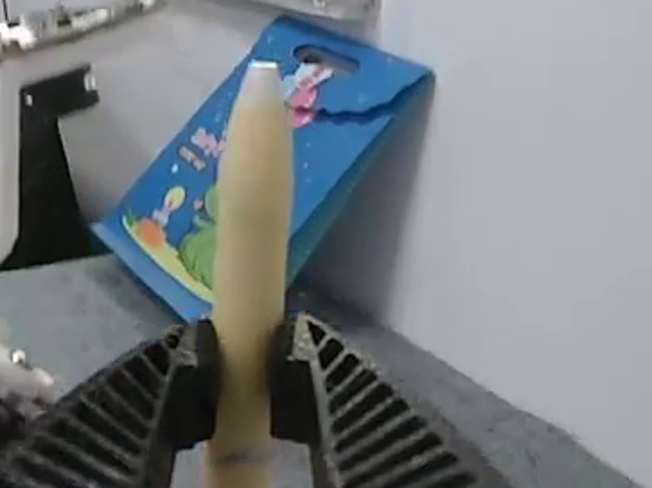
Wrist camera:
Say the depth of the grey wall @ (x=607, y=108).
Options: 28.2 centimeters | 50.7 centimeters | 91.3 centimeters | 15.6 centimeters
50.7 centimeters
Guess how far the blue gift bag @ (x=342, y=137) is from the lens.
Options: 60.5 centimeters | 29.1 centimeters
60.5 centimeters
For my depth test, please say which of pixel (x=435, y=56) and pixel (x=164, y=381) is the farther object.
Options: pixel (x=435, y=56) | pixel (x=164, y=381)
pixel (x=435, y=56)
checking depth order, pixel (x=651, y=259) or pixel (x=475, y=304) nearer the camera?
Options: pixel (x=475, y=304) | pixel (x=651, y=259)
pixel (x=651, y=259)
